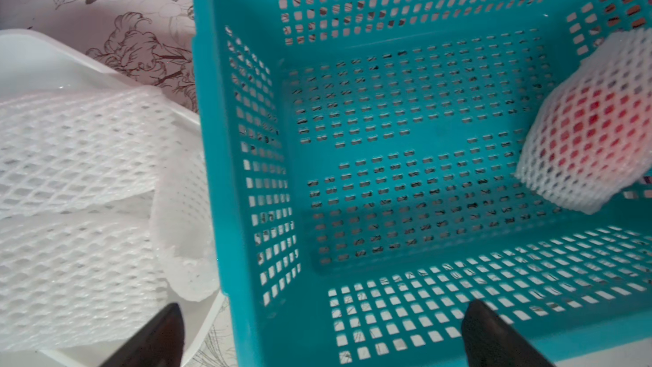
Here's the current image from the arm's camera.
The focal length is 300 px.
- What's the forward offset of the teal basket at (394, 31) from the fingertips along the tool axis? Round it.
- I'd say 0.24 meters.
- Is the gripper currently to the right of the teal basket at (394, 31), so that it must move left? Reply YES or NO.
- NO
